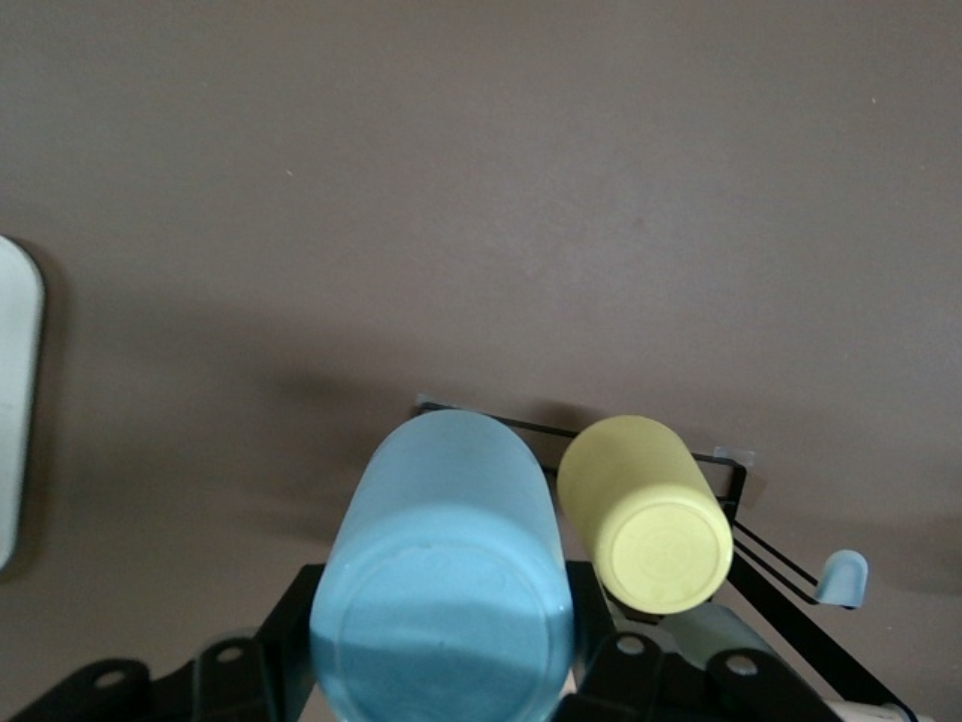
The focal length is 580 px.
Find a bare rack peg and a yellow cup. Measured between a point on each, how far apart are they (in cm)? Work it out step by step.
Bare rack peg: at (840, 575), depth ≈ 26.1 cm
Yellow cup: at (647, 513), depth ≈ 23.3 cm
Offset in the image plane ≈ 10.2 cm
Depth offset = 26.1 - 23.3 = 2.8 cm
Total distance = sqrt(offset in the image plane^2 + depth offset^2) = sqrt(10.2^2 + 2.8^2) = 10.6 cm
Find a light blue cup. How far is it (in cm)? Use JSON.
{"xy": [442, 579], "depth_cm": 12.8}
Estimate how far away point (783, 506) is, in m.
0.42
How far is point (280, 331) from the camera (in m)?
0.36
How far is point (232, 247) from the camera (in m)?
0.35
